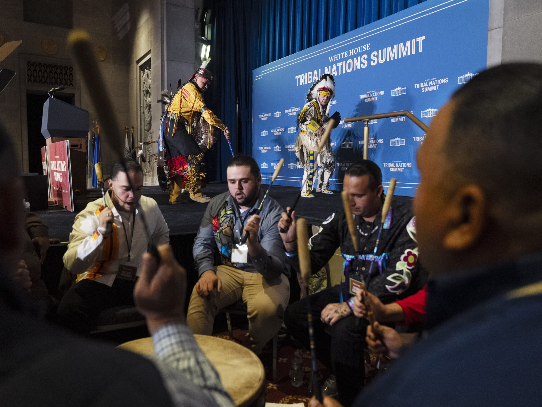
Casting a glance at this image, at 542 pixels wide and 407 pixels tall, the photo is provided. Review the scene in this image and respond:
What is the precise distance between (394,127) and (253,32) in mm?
4935

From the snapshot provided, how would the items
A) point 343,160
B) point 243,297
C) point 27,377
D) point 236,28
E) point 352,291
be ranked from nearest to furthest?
point 27,377 → point 352,291 → point 243,297 → point 343,160 → point 236,28

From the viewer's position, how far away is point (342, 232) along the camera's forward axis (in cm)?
219

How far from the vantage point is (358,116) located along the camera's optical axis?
576 cm

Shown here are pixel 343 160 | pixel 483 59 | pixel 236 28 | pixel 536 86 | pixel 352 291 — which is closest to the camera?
pixel 536 86

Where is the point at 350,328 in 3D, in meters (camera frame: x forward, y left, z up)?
(1.84, -0.39, -0.61)

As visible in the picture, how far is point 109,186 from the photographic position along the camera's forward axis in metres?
2.51

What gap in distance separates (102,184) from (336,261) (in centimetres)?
170

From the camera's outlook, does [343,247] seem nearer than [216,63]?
Yes

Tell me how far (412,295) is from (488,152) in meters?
1.55

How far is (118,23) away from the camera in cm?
1087

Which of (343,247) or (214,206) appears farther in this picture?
(214,206)

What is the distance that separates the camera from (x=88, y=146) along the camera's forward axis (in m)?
8.87

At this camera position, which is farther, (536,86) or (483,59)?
(483,59)

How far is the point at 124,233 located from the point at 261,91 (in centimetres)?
647

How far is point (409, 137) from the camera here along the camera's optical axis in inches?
201

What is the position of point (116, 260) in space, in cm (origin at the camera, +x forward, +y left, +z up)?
(233, 95, -35)

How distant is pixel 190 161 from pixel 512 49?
388 cm

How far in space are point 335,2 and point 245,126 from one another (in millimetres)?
3395

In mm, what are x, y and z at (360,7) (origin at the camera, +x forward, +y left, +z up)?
(6117, -1437, 3158)

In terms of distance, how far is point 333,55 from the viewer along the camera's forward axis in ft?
20.7

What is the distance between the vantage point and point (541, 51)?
3222 mm

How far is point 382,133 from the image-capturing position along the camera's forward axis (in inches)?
216
